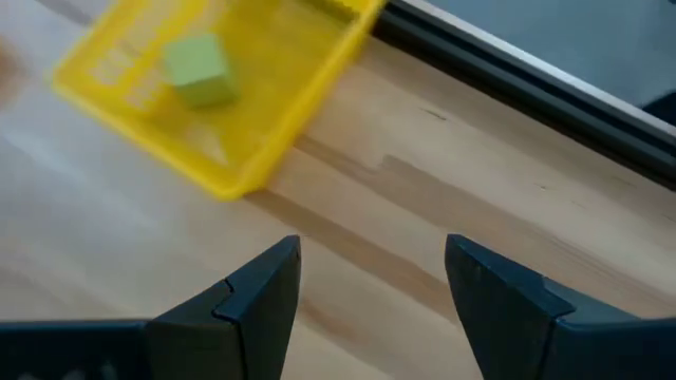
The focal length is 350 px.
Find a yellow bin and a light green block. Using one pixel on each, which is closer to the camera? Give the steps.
Yellow bin: at (292, 40), depth ≈ 23.4 cm
Light green block: at (195, 59), depth ≈ 20.2 cm
Depths: 20.2 < 23.4
Closer: light green block
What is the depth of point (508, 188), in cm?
22.1
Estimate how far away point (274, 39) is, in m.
0.234
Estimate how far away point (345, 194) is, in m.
0.217
